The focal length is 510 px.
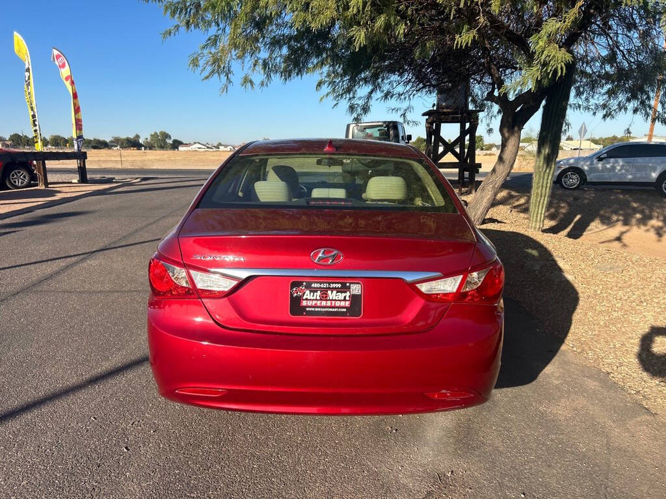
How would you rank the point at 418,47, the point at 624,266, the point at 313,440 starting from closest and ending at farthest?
the point at 313,440, the point at 624,266, the point at 418,47

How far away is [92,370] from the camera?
12.2ft

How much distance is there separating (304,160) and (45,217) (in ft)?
30.6

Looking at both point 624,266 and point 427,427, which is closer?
point 427,427

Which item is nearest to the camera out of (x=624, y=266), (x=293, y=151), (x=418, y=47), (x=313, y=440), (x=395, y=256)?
(x=395, y=256)

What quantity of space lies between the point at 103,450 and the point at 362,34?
201 inches

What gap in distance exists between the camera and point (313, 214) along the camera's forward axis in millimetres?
2877

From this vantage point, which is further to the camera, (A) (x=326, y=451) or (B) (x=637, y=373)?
(B) (x=637, y=373)

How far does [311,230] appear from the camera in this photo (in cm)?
259

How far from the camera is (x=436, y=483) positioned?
2545mm

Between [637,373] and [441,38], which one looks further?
[441,38]

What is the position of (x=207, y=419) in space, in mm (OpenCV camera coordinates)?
(-776, 1049, 3115)

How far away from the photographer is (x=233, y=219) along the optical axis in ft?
9.14

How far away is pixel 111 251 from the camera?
766cm

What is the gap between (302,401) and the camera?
8.22ft

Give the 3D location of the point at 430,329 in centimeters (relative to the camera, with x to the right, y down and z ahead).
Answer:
(48, 39, 248)

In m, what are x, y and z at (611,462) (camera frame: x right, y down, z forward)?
(1.49, 1.15, 2.71)

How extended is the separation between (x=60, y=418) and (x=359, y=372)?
76.9 inches

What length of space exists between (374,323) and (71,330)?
3.24 metres

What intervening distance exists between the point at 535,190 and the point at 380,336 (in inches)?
246

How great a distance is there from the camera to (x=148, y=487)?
2479 millimetres

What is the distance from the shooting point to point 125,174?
29.5 metres

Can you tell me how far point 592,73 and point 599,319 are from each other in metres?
5.55
